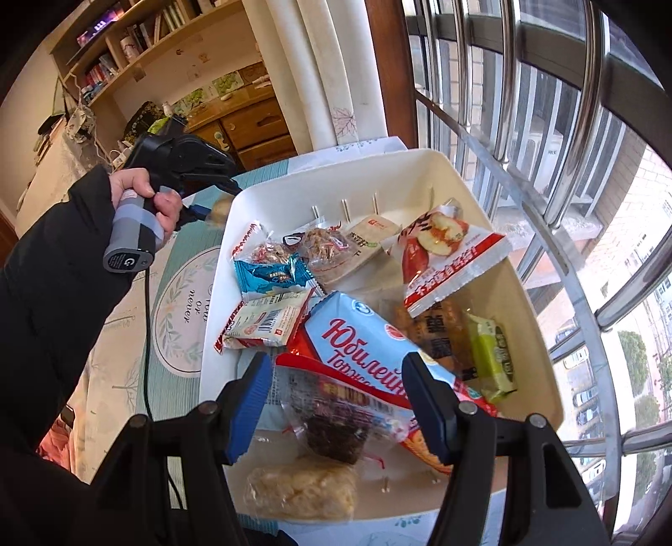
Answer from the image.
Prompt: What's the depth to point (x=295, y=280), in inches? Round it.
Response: about 9 in

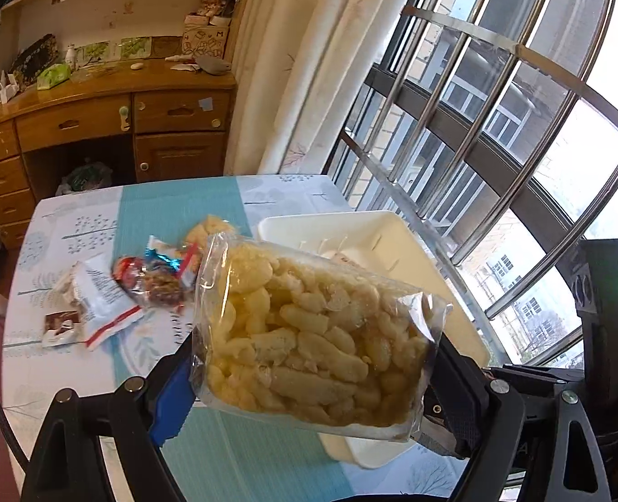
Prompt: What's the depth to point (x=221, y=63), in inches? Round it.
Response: about 32 in

